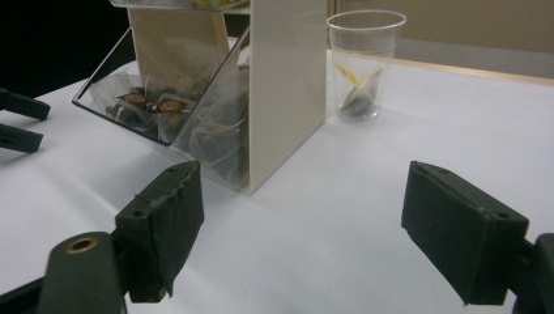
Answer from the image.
(1) How far is the spot at (272, 20) from me, looking through this camera, in inches? No need to be exact. Digits only.
Solution: 7
(2) In this picture, how far from the camera is the spot at (354, 192), in inches? No need to be exact. Digits only.
Solution: 9
(3) When you look at this photo, can you tell me which of the two, the spot at (148, 115) or the spot at (303, 119), is positioned farther away from the camera that took it?
Solution: spot at (303, 119)
(4) From this vantage point, how far off is the spot at (440, 288), in inches? No need to be exact. Digits only.
Solution: 6
(5) Guess how far the spot at (139, 94) is from the lens. Give it in inches. No need to be exact. Digits only.
Solution: 9
